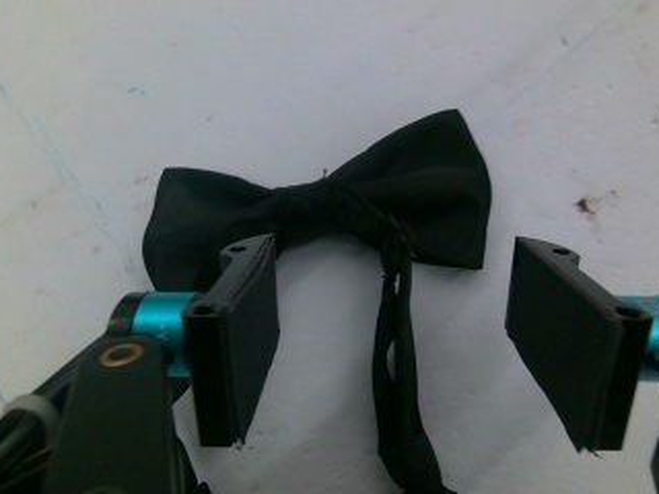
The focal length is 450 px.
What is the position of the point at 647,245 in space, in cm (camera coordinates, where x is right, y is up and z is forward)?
(9.3, 0.0, 12.5)

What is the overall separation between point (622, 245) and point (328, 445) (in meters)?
0.10

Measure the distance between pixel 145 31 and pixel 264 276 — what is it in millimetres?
126

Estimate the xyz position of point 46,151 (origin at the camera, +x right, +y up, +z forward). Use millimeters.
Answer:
(-99, 33, 160)

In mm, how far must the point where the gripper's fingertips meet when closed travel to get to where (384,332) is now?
22

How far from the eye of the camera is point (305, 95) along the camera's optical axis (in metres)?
0.15

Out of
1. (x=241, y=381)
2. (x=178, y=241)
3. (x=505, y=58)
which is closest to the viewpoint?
(x=241, y=381)

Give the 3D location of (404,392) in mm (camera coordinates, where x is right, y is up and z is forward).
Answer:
(20, -39, 119)

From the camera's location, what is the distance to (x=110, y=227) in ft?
0.49

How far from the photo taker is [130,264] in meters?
0.14

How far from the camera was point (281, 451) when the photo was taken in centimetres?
12.4

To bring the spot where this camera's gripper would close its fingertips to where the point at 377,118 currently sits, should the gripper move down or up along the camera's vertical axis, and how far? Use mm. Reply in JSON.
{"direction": "up", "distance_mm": 50}

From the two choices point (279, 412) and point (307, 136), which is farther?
point (307, 136)

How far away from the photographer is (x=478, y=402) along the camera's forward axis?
4.74 inches

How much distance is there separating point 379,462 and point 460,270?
0.190 ft

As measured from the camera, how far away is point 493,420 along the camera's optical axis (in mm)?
119

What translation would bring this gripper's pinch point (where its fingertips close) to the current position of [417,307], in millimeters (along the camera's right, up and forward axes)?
(11, -10, 16)

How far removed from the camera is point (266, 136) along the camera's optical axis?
0.15 m

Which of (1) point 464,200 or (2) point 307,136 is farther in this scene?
(2) point 307,136

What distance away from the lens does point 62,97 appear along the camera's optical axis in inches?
6.51

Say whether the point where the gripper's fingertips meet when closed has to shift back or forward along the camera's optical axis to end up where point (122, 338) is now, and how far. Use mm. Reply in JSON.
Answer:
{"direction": "back", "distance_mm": 42}

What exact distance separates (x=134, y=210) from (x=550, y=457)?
0.14 m

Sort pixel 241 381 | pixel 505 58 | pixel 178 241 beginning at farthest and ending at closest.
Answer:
1. pixel 505 58
2. pixel 178 241
3. pixel 241 381

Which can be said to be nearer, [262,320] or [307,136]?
[262,320]

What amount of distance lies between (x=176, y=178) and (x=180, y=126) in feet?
0.10

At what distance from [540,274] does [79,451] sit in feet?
0.26

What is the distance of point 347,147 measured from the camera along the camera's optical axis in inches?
5.73
